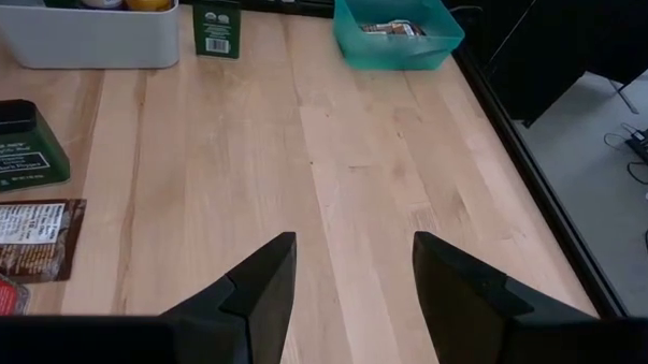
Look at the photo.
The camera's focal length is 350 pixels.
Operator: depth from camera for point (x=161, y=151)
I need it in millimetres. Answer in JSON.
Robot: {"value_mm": 376}
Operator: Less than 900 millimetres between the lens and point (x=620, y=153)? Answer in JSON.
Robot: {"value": false}
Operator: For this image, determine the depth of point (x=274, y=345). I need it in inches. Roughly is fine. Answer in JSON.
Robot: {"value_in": 3}
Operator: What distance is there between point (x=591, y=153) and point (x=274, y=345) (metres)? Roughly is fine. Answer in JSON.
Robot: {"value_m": 2.44}
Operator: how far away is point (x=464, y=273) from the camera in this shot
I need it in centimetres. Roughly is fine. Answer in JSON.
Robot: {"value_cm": 8}
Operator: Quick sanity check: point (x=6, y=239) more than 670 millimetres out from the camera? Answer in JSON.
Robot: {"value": false}
